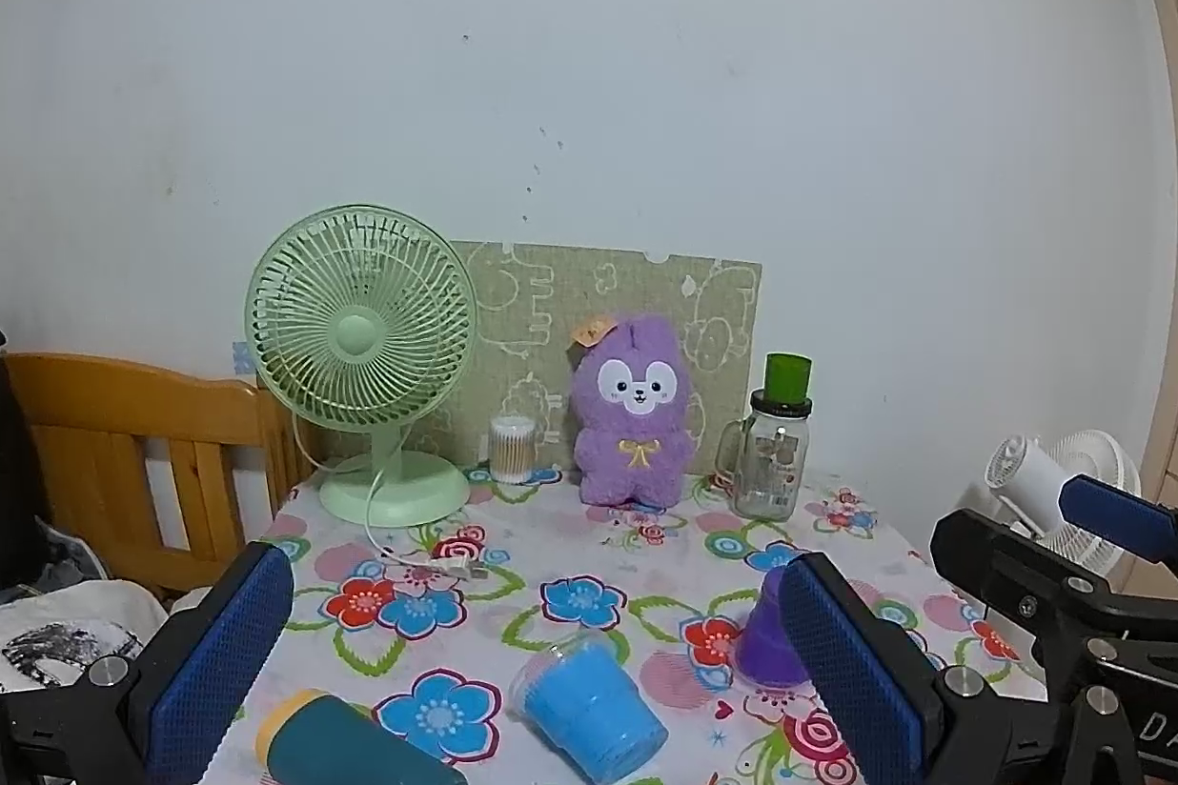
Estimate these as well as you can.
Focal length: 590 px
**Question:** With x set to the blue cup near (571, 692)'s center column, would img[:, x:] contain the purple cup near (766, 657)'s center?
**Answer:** yes

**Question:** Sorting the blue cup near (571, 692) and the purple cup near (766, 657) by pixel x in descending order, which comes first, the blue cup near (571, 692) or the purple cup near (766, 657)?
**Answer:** the purple cup

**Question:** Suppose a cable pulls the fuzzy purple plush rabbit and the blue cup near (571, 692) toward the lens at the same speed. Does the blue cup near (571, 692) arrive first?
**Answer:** yes

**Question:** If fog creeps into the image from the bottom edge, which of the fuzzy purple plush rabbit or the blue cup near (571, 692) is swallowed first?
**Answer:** the blue cup

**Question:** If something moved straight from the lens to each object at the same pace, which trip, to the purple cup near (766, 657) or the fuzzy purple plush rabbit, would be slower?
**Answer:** the fuzzy purple plush rabbit

